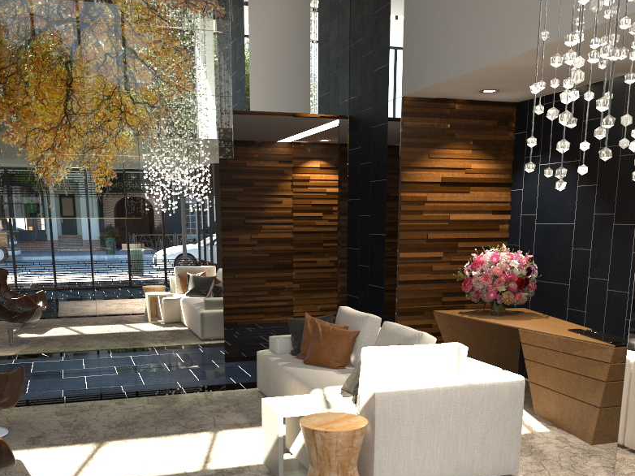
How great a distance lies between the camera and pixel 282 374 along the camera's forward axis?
5.80m

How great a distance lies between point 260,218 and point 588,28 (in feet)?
23.0

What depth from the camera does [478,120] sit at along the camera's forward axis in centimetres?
751

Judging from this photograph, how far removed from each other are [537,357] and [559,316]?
3.91 ft

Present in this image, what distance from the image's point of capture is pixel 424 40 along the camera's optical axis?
681cm

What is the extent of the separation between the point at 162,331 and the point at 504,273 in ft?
12.3

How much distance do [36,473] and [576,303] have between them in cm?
491

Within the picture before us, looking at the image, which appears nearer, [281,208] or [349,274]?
[349,274]

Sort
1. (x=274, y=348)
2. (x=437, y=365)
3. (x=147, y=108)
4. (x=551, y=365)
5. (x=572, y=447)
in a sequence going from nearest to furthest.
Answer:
(x=437, y=365) < (x=572, y=447) < (x=551, y=365) < (x=274, y=348) < (x=147, y=108)

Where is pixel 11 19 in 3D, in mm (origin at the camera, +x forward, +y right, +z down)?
(6460, -2627, -1834)

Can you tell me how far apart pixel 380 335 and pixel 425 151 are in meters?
2.51

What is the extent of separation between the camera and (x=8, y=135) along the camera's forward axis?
6444 millimetres

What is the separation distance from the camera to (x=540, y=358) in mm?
5744

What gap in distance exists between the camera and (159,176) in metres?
7.80

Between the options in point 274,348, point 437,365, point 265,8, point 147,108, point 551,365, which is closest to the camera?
point 437,365

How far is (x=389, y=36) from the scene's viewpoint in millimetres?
7506

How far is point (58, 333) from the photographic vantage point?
24.4 feet

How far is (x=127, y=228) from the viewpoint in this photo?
7.69 metres

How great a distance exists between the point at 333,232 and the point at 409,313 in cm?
443

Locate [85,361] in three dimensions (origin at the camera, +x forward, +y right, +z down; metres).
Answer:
(7.55, -2.55, 1.33)

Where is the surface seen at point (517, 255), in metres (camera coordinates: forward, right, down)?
(6.71, 1.88, 0.18)

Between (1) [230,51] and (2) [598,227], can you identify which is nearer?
(2) [598,227]
